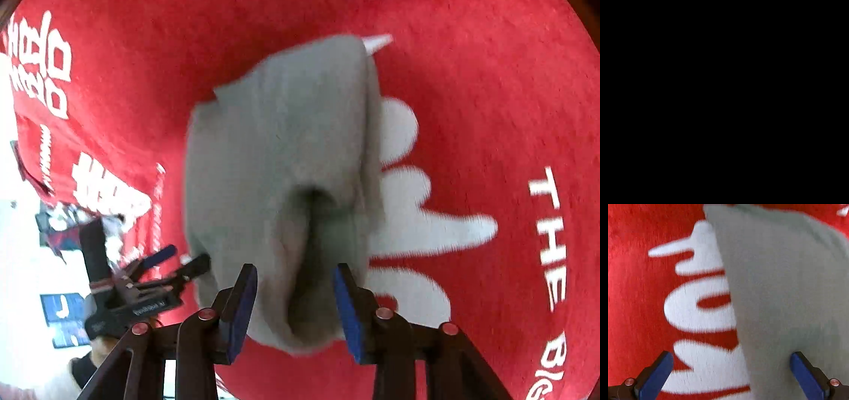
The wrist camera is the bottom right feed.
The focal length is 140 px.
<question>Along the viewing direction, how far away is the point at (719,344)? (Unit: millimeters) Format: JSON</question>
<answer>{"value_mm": 142}</answer>
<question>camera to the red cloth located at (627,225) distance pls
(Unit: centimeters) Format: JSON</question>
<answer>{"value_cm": 16}</answer>
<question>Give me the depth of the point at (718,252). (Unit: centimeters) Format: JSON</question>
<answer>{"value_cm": 18}</answer>
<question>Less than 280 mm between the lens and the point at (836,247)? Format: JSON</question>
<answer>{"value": true}</answer>
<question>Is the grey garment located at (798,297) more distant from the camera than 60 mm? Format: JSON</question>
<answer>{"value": true}</answer>
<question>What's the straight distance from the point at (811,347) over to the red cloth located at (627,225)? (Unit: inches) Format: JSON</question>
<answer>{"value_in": 12}</answer>
